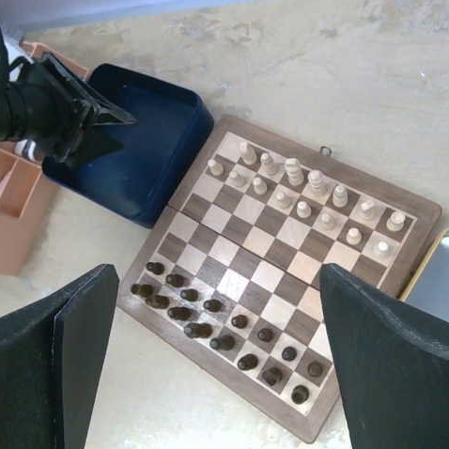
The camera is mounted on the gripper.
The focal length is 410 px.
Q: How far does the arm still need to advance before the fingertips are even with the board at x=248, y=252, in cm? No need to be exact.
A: 20 cm.
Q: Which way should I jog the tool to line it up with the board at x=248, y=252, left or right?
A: Right.
